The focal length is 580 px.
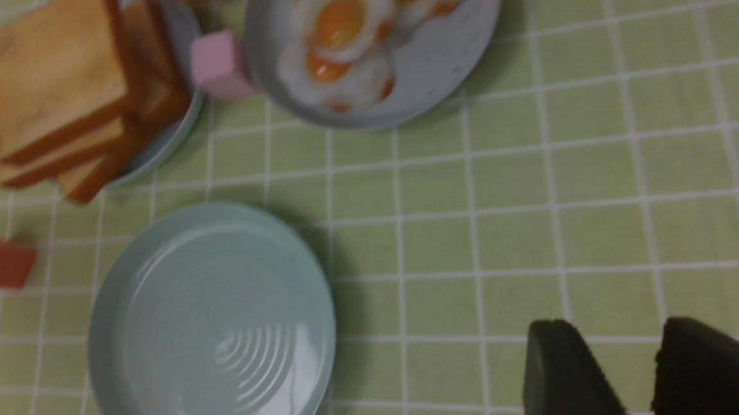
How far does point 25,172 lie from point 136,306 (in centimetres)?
12.4

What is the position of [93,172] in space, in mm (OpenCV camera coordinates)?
(-197, -25, 424)

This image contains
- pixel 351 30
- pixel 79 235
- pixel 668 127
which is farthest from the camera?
pixel 79 235

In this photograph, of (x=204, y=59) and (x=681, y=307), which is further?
(x=204, y=59)

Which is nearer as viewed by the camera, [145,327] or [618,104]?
[618,104]

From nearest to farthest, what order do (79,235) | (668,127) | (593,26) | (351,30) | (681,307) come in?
(681,307) → (668,127) → (593,26) → (351,30) → (79,235)

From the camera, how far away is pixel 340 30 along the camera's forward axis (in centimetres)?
39.9

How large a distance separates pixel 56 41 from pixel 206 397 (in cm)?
27.1

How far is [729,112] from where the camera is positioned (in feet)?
1.059

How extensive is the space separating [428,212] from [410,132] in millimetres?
57

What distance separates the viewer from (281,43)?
434 mm

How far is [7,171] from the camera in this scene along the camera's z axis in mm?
425

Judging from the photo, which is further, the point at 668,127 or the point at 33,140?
the point at 33,140

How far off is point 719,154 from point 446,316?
176mm

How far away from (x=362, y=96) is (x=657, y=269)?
0.212 metres

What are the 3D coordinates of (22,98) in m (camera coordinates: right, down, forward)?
(-0.243, -0.076, 0.418)

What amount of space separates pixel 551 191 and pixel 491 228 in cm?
4.1

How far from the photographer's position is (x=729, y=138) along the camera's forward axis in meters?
0.319

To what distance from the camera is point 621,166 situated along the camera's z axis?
33.4 cm

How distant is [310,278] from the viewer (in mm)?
376

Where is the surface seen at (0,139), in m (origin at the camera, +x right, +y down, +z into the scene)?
(-0.257, -0.047, 0.415)

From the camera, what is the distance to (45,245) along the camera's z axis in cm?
46.9

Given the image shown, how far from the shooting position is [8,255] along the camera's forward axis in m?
0.449
